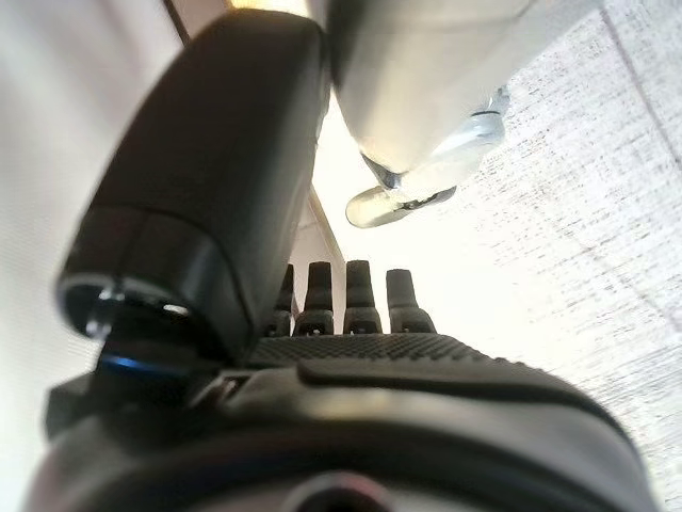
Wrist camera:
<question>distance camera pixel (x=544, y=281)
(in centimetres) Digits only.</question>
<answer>58.1</answer>
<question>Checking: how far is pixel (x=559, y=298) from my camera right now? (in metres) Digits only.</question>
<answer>0.578</answer>
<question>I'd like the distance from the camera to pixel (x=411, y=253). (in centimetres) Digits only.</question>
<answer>62.5</answer>
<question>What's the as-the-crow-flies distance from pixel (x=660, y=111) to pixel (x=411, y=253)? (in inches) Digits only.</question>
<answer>18.4</answer>
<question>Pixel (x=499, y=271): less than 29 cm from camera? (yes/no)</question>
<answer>No.</answer>
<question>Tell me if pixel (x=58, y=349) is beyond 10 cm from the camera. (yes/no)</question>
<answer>Yes.</answer>
